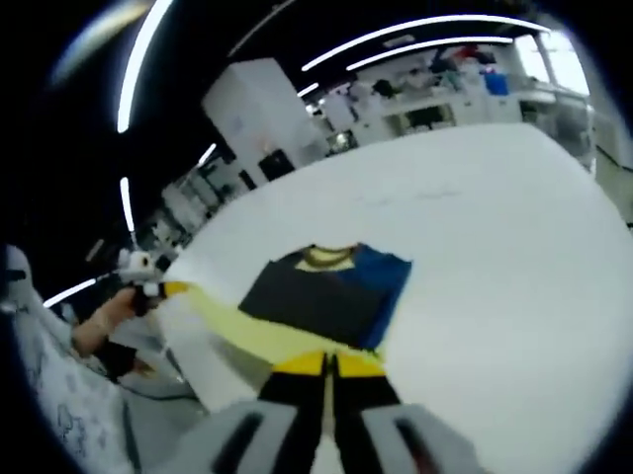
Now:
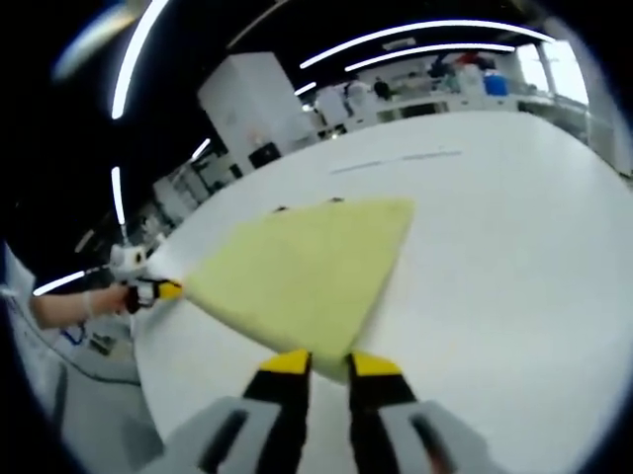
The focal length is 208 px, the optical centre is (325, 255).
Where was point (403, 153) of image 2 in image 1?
[410, 187]
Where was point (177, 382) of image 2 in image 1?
[240, 393]
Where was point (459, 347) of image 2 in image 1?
[436, 364]
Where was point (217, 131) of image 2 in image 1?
[223, 138]
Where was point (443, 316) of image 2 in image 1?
[428, 345]
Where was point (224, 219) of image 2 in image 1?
[247, 241]
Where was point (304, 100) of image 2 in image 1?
[307, 100]
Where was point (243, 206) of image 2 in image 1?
[266, 229]
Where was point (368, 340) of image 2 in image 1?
[383, 358]
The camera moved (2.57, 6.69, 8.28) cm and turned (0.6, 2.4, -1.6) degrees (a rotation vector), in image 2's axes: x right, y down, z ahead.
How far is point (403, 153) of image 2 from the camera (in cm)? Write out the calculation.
In image 1: (410, 187)
Lens distortion: too large to triangulate
Depth ~ 39.3 cm
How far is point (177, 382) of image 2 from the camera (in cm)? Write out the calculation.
In image 1: (240, 393)
Lens distortion: too large to triangulate
Depth ~ 16.6 cm
